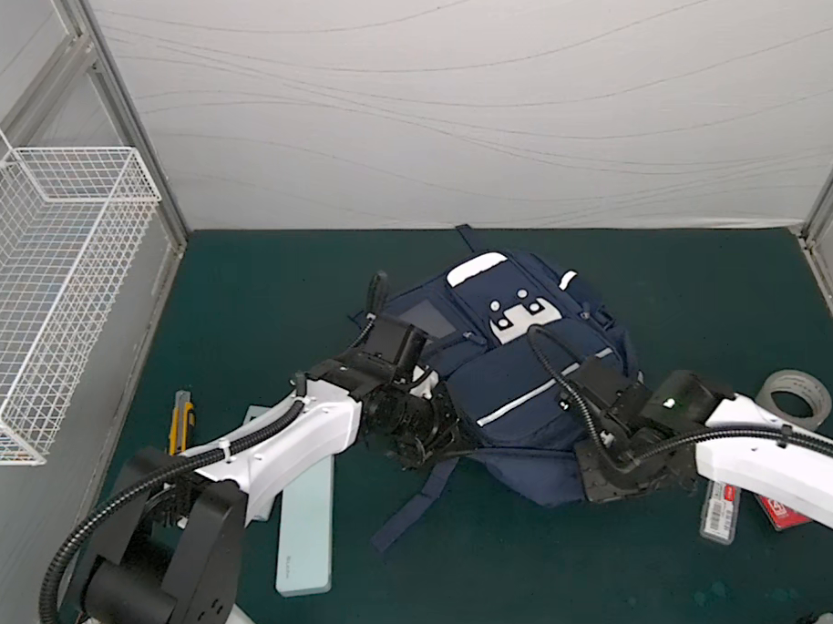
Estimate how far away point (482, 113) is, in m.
1.084
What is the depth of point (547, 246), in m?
1.250
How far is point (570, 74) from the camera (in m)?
0.999
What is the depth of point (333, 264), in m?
1.201
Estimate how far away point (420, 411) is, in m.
0.774
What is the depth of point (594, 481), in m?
0.729
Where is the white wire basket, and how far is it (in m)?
(39, 245), 0.780 m
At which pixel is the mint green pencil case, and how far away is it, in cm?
(305, 558), 83.9 cm
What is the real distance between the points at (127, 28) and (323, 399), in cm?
69.4
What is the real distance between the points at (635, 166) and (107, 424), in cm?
96.1
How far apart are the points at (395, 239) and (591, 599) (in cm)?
69.2
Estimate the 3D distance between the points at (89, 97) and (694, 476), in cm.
98.8
